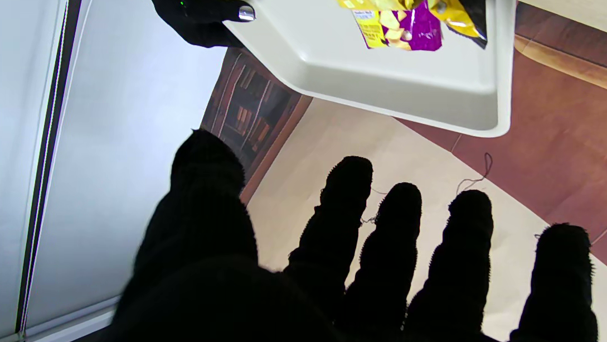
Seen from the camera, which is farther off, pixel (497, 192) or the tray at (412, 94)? pixel (497, 192)
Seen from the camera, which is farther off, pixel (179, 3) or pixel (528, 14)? pixel (528, 14)
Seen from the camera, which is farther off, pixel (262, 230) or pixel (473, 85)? pixel (262, 230)
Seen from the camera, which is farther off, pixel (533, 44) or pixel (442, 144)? pixel (442, 144)
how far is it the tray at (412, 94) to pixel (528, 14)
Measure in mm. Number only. 510
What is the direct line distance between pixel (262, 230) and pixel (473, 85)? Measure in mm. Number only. 1085
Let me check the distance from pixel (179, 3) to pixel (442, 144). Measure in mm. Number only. 668
